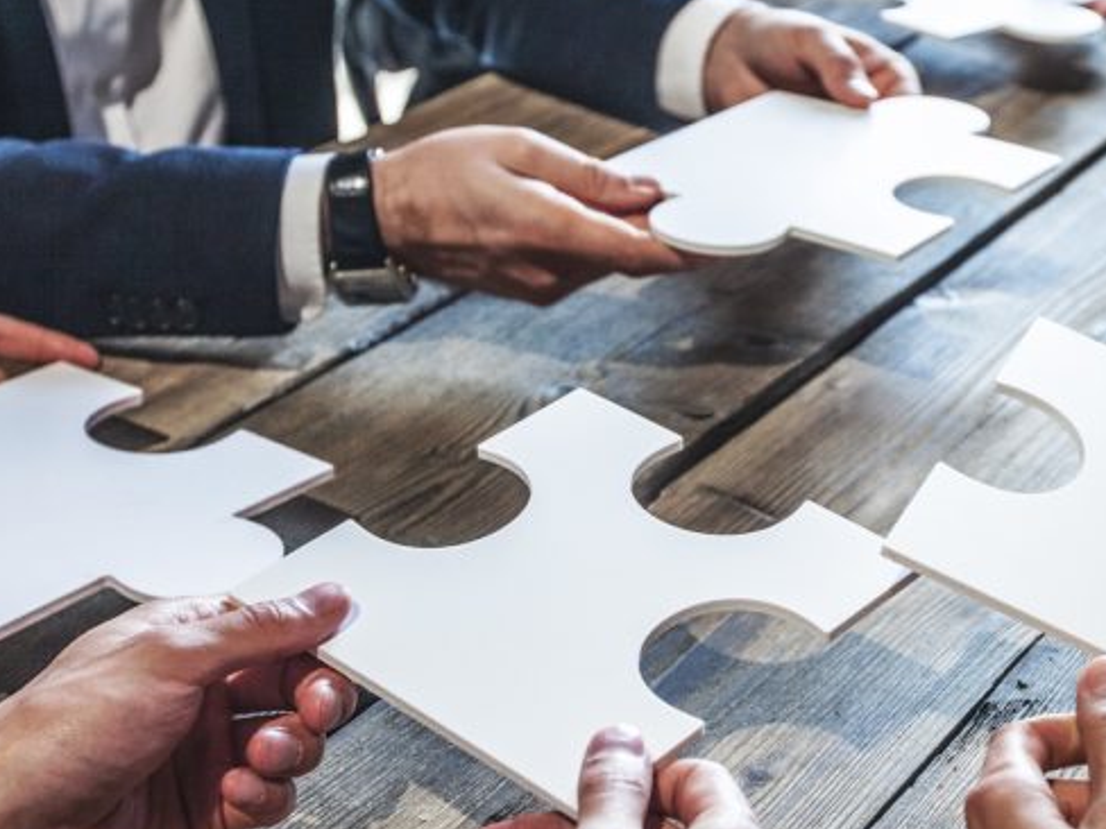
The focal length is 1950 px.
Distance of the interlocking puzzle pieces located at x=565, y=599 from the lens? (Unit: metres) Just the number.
0.659

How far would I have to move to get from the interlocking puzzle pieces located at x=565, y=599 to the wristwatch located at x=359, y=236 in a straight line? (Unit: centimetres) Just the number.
28.1

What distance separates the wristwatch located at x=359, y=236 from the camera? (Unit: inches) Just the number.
34.1

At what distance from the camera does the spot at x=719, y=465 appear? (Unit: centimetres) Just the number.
78.6

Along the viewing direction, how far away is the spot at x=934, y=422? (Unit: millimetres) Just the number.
816

